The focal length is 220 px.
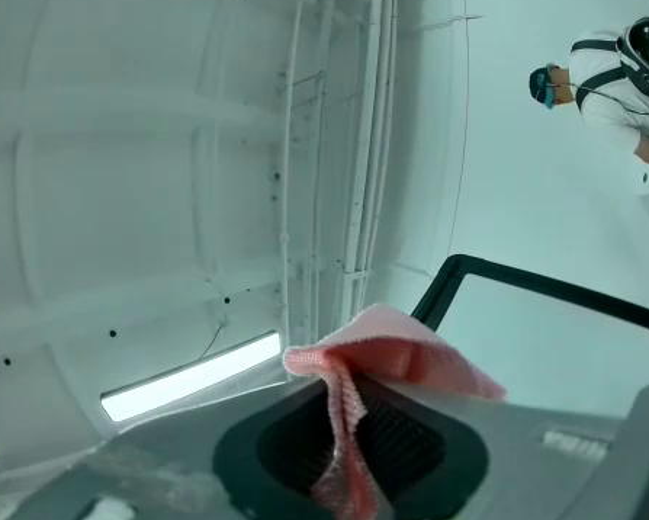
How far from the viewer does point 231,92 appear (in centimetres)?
162.3

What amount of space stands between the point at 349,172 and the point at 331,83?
98.6 cm

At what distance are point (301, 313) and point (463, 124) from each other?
7.790 feet

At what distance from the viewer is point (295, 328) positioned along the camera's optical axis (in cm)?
251.4

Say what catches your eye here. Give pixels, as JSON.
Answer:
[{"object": "cloth", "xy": [373, 356]}]

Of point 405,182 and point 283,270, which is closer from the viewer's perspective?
point 283,270

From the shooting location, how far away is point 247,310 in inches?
89.23

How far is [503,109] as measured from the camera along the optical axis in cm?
113.7

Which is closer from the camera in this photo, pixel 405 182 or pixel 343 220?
pixel 405 182

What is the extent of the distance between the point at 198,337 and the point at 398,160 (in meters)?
2.56

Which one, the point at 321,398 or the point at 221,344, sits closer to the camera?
the point at 321,398

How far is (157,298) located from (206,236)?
2.256 feet

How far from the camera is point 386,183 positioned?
79.85 inches

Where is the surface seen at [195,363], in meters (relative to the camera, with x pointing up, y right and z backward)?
(-0.596, -0.755, -1.107)

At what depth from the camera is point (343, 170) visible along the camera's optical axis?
2.02m

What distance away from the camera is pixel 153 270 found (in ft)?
5.20

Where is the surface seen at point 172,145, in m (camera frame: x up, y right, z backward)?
(0.921, -1.241, -1.480)

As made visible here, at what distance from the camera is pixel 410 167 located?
1.81 metres
